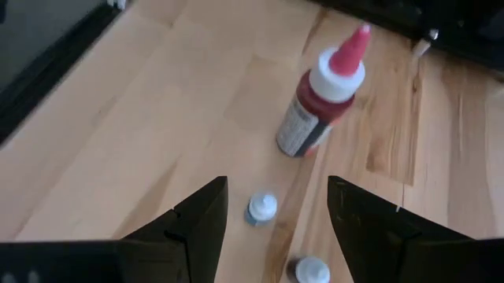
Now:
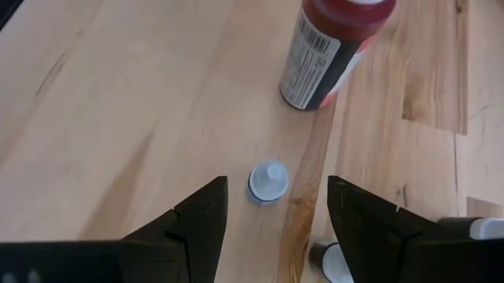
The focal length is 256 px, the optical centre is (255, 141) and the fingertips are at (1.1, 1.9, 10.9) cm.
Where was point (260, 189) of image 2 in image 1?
[256, 212]
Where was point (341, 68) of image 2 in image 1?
[319, 134]
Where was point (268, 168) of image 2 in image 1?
[263, 196]
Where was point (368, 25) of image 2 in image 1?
[335, 112]
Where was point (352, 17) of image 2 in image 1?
[325, 106]
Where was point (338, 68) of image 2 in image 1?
[317, 134]
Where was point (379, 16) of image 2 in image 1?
[343, 107]
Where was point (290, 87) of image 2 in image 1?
[284, 139]
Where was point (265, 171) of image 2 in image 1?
[261, 198]
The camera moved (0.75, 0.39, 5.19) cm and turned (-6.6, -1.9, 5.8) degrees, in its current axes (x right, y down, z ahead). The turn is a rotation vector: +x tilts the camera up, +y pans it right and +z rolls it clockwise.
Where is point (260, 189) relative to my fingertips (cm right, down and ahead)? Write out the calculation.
Same point in image 1: (256, 212)
Lens distortion: small, but the shift is too small to rely on once the turn is undone
Depth ~ 11.0 cm
Right of the camera = (x - centre x) * depth / focal length = (260 - 255) * 11.0 / 256 = 0.2 cm
Down from the camera = (y - centre y) * depth / focal length = (189 - 141) * 11.0 / 256 = 2.1 cm
Offset = (right, down, depth) - fingertips = (0.2, 2.1, 11.0) - (1.1, 1.9, 10.9) = (-0.9, 0.2, 0.1) cm
Between the fingers? yes
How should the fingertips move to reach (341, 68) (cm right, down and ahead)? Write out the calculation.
Same point in image 1: (319, 134)
Lens distortion: small
Corrected for the turn = (319, 134) rotated by (6.6, 1.9, -5.8) degrees = (326, 97)
Shift in y = 97 - 68 = 29 px
Pixels from centre = 97 - 141 = -44 px
Depth = (focal length * move down - pixels from centre * move ahead) / shift = (256 * 0.39 - (-44) * 5.19) / 29 = (99.84 - (-228.36)) / 29 = 328.2 / 29 = 11.3 cm
Right of the camera = (x - centre x) * depth / focal length = (341 - 255) * 11.3 / 256 = 3.8 cm
Down from the camera = (y - centre y) * depth / focal length = (68 - 141) * 11.3 / 256 = -3.2 cm
Offset = (right, down, depth) - fingertips = (3.8, -3.2, 11.3) - (1.1, 1.9, 10.9) = (2.7, -5.1, 0.4) cm
Between the fingers? no
